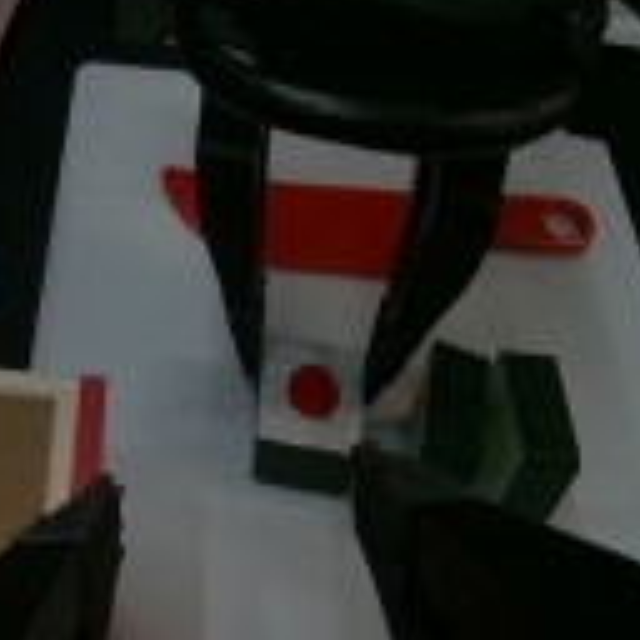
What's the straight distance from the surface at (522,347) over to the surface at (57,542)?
Roughly 8.9 in.
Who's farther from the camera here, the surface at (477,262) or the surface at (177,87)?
The surface at (177,87).
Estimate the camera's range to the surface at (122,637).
It's about 8.6 in away.
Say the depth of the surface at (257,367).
Somewhere near 9.8 in.
